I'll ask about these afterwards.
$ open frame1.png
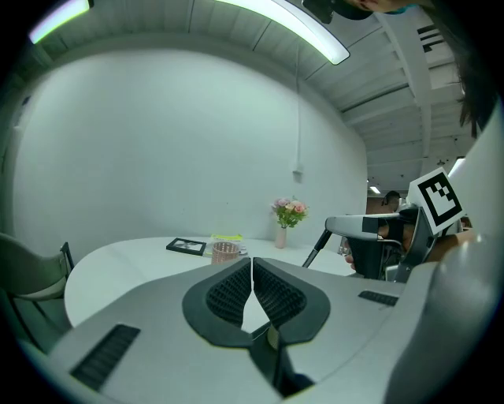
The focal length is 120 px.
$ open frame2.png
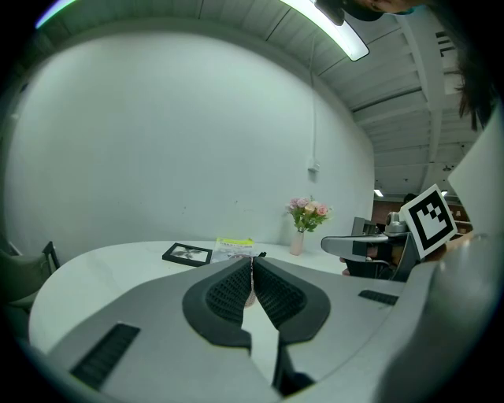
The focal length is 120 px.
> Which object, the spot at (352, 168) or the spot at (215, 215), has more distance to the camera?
the spot at (352, 168)
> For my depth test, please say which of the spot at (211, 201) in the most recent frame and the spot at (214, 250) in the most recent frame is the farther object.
the spot at (211, 201) in the most recent frame
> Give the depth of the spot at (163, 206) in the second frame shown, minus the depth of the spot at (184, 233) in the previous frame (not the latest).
-15.9 cm
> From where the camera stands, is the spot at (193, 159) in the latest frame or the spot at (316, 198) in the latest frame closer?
the spot at (193, 159) in the latest frame
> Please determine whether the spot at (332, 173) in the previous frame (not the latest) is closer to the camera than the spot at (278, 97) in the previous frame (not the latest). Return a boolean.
false
